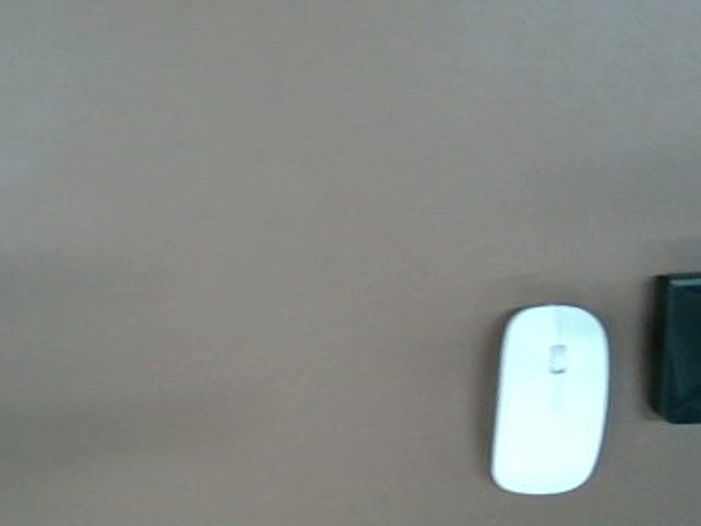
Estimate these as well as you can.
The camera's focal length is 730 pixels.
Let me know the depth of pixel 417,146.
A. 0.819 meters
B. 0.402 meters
B.
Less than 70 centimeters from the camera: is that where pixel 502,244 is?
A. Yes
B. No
A.
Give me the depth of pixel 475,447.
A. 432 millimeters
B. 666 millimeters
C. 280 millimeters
A.
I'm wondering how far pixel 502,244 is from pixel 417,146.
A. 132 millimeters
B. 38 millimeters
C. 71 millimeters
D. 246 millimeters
C.
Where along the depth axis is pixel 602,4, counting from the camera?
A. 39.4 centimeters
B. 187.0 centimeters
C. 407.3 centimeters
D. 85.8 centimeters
A.
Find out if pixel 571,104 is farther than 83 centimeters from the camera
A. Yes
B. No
B.
